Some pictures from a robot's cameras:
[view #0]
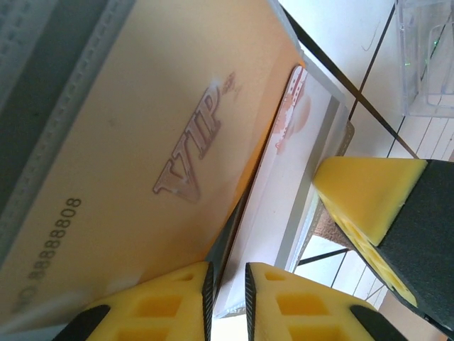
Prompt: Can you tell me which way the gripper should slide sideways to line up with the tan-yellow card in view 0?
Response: Left.

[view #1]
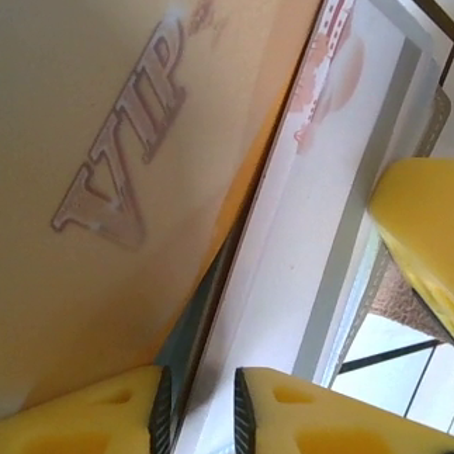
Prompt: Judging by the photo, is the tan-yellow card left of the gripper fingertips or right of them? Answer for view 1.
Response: Left.

